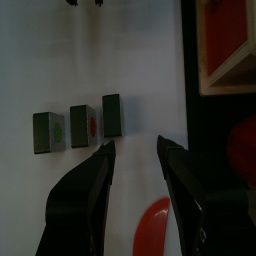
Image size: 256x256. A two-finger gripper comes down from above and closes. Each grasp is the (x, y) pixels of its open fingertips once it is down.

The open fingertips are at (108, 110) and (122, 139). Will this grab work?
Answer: No

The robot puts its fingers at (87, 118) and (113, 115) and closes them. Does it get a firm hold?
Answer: No

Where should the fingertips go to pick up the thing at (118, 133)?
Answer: [[115, 86], [115, 150]]

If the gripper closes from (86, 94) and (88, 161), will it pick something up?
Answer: Yes

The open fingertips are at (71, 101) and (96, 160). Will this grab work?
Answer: Yes

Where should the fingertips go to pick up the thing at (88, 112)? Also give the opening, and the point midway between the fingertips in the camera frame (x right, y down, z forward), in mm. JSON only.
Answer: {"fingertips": [[80, 102], [95, 153]], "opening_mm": 54, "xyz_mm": [-54, -1, 202]}

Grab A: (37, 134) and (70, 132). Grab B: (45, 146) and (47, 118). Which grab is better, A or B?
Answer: A

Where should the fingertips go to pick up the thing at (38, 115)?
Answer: [[48, 102], [52, 166]]

